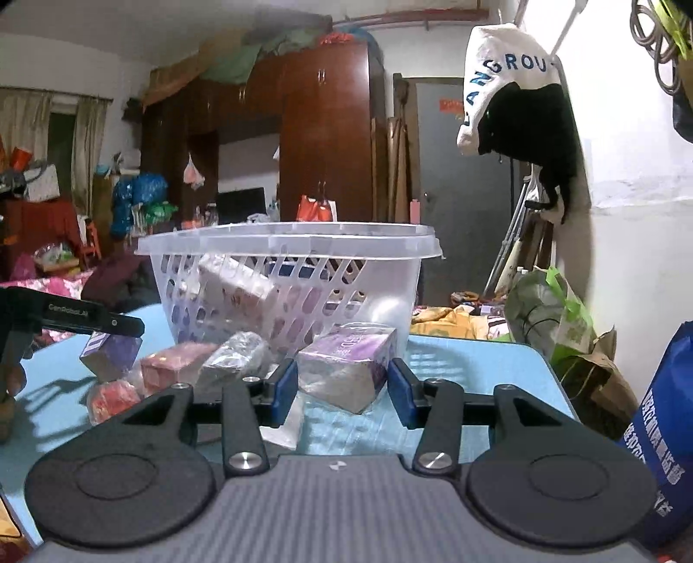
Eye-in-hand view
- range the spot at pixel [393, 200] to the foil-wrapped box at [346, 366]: 8.7 feet
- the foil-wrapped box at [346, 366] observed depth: 0.4 feet
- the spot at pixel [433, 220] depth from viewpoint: 8.4 feet
